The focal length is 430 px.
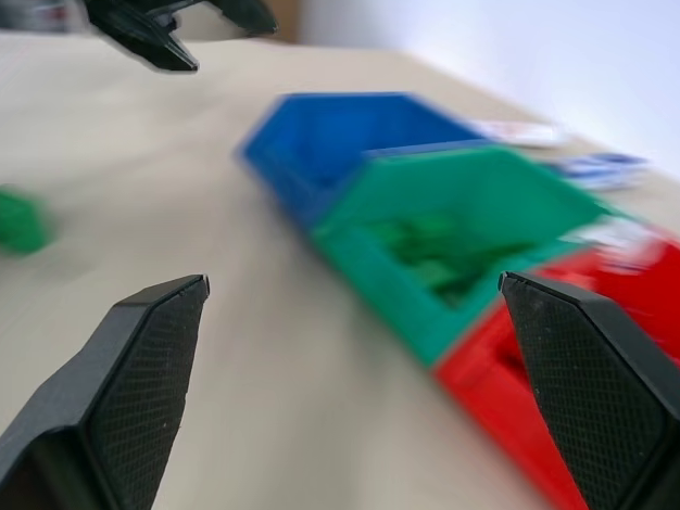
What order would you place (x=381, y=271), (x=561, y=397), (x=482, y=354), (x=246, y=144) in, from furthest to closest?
(x=246, y=144) > (x=381, y=271) > (x=482, y=354) > (x=561, y=397)

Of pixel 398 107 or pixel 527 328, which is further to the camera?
pixel 398 107

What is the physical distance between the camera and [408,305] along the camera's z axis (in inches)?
9.37

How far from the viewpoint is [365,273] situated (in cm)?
26.1

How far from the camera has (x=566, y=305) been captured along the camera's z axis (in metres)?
0.077

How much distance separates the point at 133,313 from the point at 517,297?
0.079 m

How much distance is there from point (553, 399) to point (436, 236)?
23.6 centimetres

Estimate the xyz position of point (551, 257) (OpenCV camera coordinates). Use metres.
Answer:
(0.111, 0.001, 0.227)

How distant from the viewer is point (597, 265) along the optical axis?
24.3 cm

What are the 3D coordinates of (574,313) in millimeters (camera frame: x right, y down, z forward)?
(41, 10, 75)

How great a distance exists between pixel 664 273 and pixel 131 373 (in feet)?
1.002

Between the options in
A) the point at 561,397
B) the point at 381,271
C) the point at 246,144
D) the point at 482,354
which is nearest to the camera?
the point at 561,397

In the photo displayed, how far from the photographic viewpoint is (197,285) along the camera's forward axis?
0.308 ft

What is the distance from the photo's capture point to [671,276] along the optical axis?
0.859 ft

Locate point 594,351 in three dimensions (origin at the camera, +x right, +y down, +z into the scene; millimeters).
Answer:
(41, 15, 69)

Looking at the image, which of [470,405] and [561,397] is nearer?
[561,397]

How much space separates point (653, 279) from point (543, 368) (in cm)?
23.9

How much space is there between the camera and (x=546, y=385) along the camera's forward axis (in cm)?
8.3

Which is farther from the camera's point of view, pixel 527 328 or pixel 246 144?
pixel 246 144

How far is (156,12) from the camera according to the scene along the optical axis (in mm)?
252

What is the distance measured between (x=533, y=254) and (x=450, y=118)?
181 millimetres

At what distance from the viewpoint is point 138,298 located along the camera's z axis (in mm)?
78

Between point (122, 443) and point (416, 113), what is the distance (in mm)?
381
